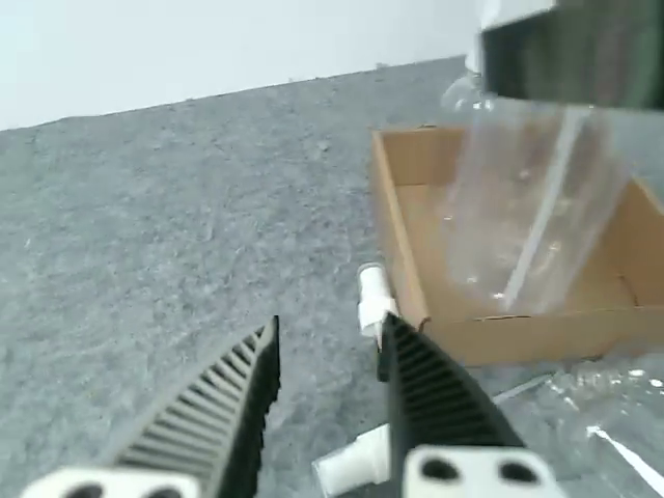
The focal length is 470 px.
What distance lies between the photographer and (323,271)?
1.026ft

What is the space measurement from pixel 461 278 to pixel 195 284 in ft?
0.572

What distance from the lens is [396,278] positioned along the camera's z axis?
0.269m

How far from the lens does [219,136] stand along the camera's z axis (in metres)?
0.418

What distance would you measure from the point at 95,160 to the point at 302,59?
21.6 centimetres

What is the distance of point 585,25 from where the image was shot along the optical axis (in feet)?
0.239

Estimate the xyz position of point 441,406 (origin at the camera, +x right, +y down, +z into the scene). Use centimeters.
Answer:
(2.2, 3.0, 9.2)

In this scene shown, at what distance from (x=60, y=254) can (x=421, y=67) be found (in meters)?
0.383

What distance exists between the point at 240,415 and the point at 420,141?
0.279 meters

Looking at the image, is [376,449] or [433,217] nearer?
[376,449]

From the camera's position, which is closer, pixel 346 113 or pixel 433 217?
pixel 433 217

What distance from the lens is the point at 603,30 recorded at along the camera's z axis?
0.071 m

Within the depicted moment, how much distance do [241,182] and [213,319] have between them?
131mm

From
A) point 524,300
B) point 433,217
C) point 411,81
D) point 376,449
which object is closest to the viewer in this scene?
point 376,449

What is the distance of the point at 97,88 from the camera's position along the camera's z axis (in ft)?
1.416

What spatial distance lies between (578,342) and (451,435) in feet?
0.650

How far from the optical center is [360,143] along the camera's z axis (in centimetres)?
40.6

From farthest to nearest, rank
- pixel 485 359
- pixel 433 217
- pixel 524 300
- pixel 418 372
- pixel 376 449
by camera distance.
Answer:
1. pixel 433 217
2. pixel 524 300
3. pixel 485 359
4. pixel 376 449
5. pixel 418 372

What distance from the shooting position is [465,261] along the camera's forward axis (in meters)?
0.313

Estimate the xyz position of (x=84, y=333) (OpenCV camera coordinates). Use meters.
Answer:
(-0.150, 0.049, 0.286)

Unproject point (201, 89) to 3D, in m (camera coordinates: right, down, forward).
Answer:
(-0.126, -0.160, 0.459)

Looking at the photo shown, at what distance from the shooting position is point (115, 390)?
0.855 feet

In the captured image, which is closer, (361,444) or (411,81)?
(361,444)
